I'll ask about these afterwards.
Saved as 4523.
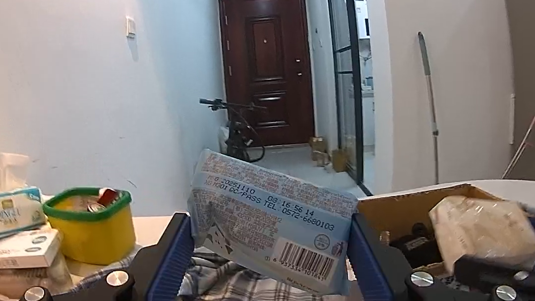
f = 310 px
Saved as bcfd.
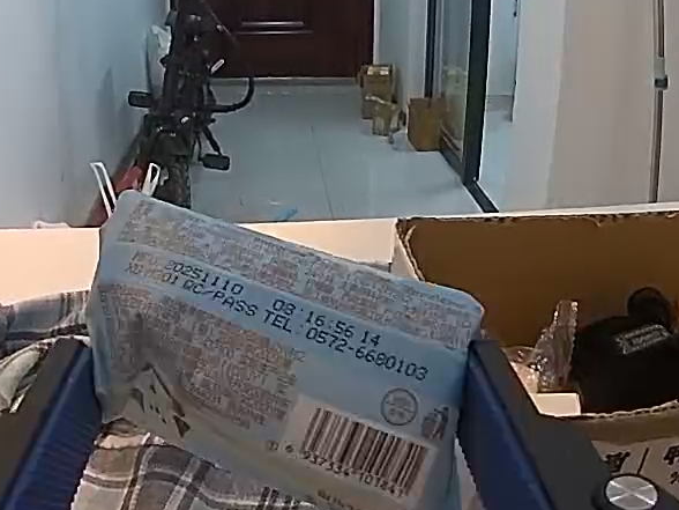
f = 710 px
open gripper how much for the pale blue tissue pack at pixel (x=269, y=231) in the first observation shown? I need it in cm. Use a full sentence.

For the pale blue tissue pack at pixel (x=269, y=231) in the first observation shown, the width is 3.8 centimeters.

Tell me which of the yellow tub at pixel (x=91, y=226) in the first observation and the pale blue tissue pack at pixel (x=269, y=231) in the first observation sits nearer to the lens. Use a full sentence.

Between the yellow tub at pixel (x=91, y=226) in the first observation and the pale blue tissue pack at pixel (x=269, y=231) in the first observation, the one closer to the camera is the pale blue tissue pack.

